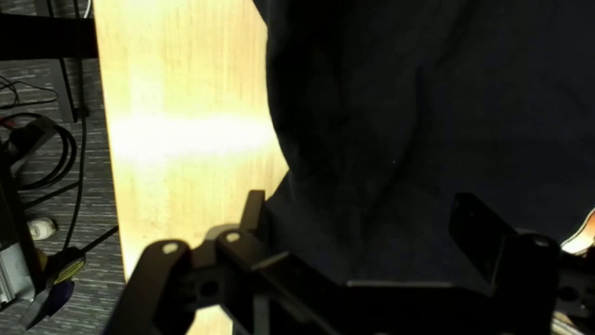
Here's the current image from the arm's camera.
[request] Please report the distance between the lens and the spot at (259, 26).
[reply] approx. 7.5 inches
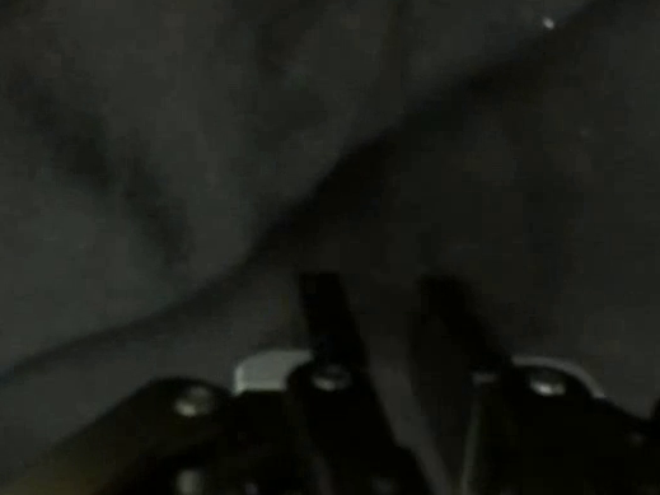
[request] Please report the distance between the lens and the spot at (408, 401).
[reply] approx. 6.9 inches
